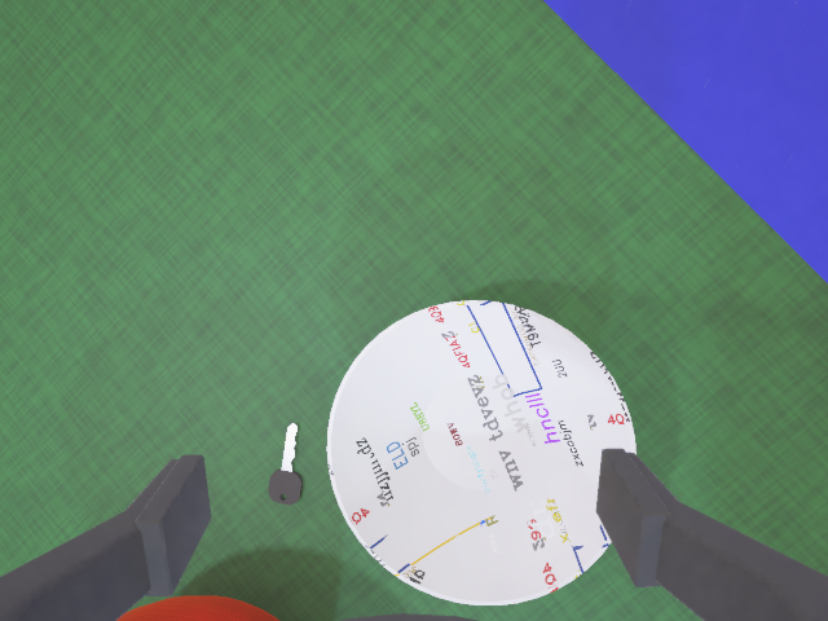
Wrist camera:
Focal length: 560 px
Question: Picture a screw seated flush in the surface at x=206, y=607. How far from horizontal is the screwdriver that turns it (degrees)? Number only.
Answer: 12

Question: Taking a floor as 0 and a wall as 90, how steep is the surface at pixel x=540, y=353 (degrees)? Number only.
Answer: 45

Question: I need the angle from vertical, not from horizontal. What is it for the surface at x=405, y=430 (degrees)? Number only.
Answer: 48

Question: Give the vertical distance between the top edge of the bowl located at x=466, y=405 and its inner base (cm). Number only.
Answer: 4.0

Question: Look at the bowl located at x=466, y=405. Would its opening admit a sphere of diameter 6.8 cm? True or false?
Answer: True.

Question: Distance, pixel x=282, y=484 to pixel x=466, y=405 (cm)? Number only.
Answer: 12.0

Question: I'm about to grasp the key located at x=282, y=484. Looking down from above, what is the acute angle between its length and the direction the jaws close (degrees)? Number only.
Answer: 80

